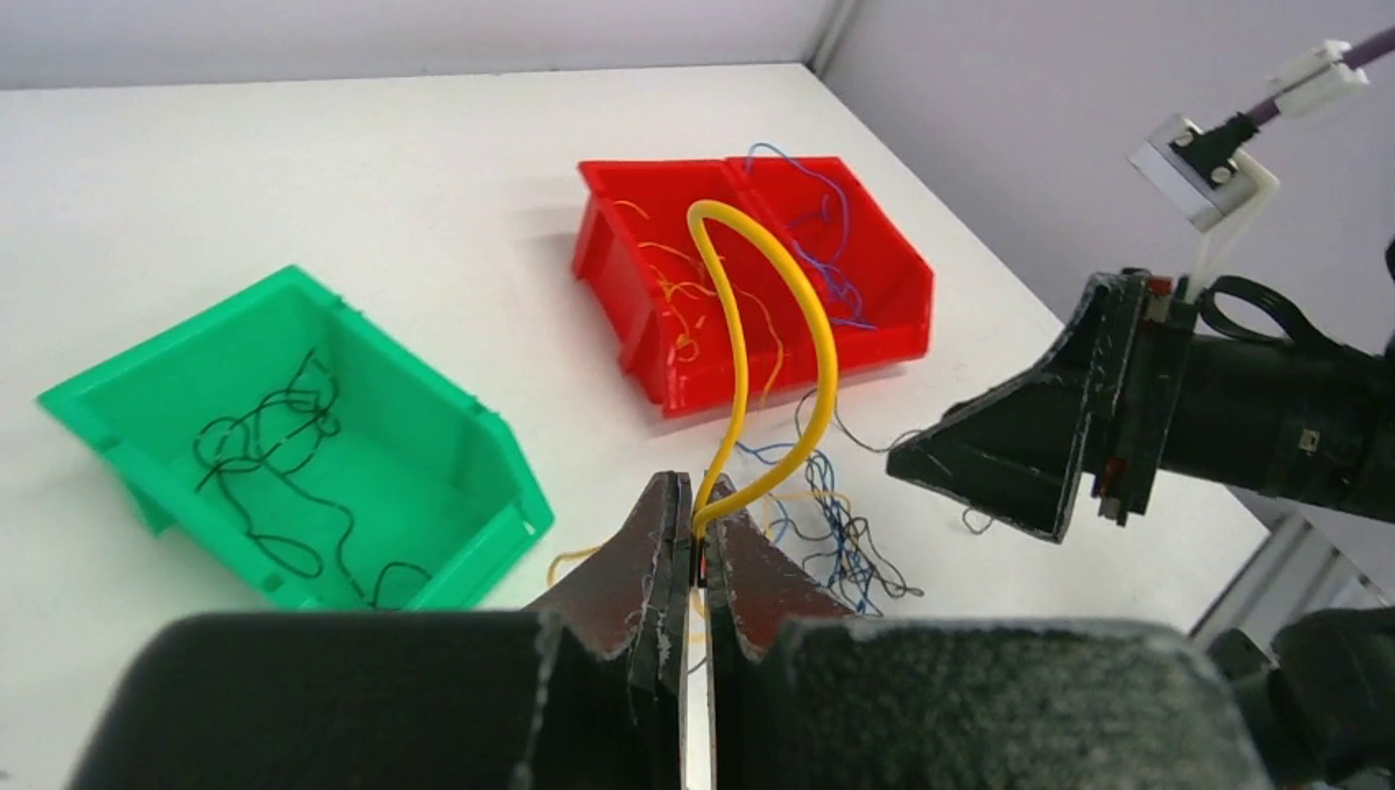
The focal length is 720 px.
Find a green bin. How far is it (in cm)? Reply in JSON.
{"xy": [288, 440], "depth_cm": 38.1}
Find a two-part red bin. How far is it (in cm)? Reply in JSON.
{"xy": [637, 254], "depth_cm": 44.7}
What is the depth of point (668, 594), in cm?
8.5
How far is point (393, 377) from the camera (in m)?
0.355
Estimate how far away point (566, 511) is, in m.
0.416
